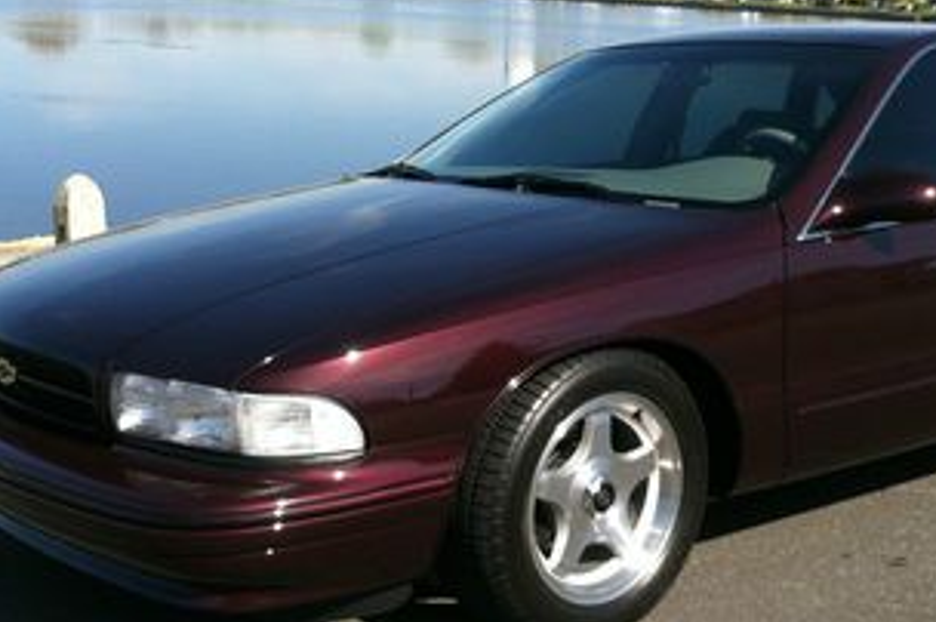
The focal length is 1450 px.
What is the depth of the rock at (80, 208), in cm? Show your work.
Edge pixels: (77, 172), (77, 241)
Actual size ~ 33.6 cm
Size in the image = 241 - 172 = 69 px
Distance from the camera = focal length * actual size / size in the image = 1450 * 33.6 / 69 = 706.1 cm
